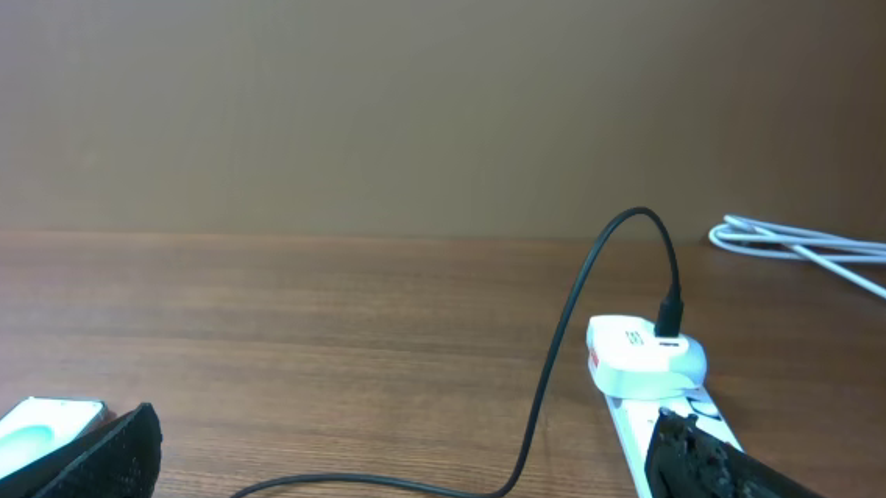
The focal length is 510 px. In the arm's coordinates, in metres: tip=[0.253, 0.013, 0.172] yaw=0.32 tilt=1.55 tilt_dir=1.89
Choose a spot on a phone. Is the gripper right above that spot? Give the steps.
Phone: pixel (44, 423)
Spot straight below the gripper: below the picture
Offset right in the picture ≈ -0.251 m
Offset up in the picture ≈ 0.189 m
Picture right, in the arm's axes = (cos(yaw), sin(yaw)) = (cos(0.32), sin(0.32)) = (0.949, 0.315)
Picture up, in the arm's axes = (-sin(yaw), cos(yaw)) = (-0.315, 0.949)
Move = offset right * picture right + offset up * picture up = -0.251 * (0.949, 0.315) + 0.189 * (-0.315, 0.949) = (-0.298, 0.100) m
New position = tip + move = (0.253, 0.013) + (-0.298, 0.100) = (-0.045, 0.113) m
Length of the move = sqrt((-0.298)^2 + 0.100^2) = 0.314 m
Lined up (within 0.02 m)? 0.314 >= 0.02, so no
